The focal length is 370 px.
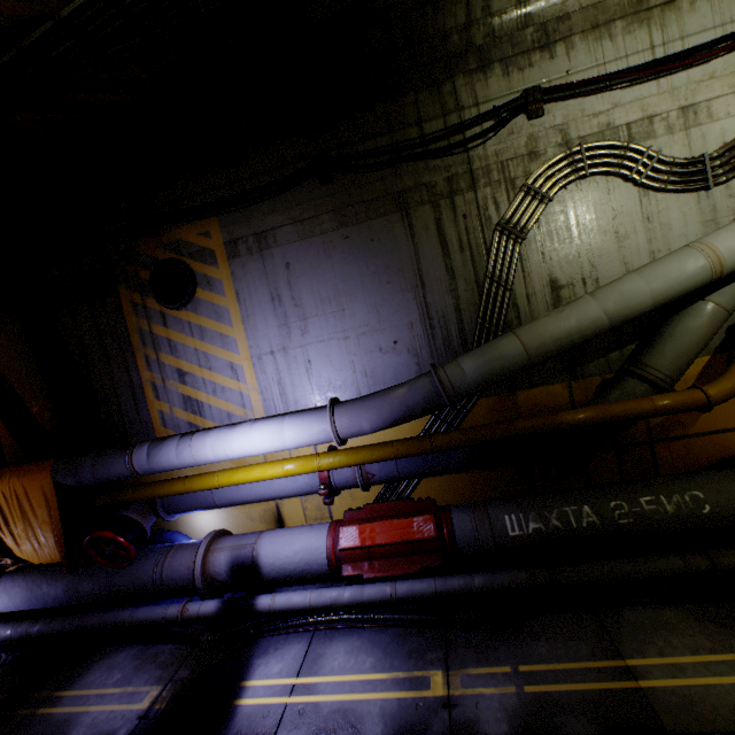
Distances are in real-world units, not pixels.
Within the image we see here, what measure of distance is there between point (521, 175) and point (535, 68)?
1.37 meters

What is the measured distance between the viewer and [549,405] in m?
5.31

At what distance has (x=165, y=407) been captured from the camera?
6.34m

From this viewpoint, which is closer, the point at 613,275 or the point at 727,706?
the point at 727,706

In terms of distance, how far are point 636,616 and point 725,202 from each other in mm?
5083

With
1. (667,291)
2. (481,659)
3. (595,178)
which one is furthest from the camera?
(595,178)

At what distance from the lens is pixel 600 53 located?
15.8 ft

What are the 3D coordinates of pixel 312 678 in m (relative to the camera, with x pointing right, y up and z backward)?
(-0.54, -3.06, -3.62)

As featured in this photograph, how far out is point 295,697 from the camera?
3.45 meters

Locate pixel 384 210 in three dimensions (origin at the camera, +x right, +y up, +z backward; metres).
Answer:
(0.25, 2.32, -5.44)

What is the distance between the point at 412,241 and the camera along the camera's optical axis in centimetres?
541

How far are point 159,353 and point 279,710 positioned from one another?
524cm

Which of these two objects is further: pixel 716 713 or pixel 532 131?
pixel 532 131

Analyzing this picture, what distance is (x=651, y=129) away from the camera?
4.79 meters

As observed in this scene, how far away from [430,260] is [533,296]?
5.11ft

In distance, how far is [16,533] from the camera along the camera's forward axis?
5590 mm

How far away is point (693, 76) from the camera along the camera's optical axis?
4.66 metres

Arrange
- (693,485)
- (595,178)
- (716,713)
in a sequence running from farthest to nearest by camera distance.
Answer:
(595,178), (693,485), (716,713)

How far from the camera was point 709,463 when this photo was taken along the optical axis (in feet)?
16.5

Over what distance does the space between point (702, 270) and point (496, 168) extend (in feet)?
9.10

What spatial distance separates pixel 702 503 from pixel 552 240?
358cm

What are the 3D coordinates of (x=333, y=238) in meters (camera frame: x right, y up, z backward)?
(-0.52, 1.97, -5.60)

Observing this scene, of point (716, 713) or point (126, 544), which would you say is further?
point (126, 544)
